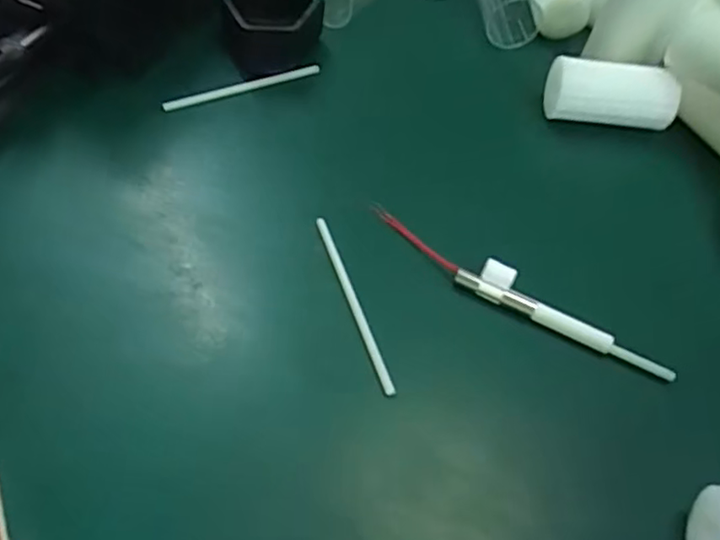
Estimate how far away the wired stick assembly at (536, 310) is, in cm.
18.1
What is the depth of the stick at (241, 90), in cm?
23.3
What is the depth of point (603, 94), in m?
0.214
